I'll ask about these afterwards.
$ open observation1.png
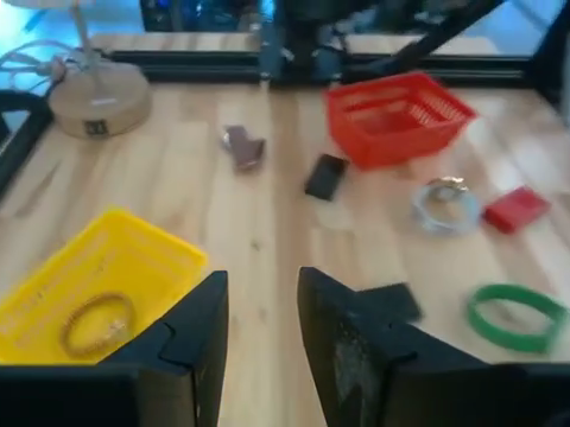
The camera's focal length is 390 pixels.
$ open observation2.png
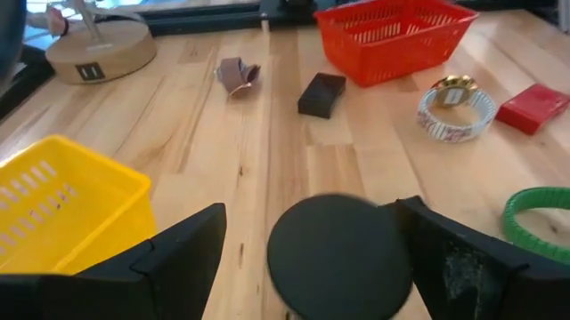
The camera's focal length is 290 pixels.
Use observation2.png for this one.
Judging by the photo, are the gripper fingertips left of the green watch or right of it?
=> Left.
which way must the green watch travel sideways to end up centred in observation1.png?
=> Left.
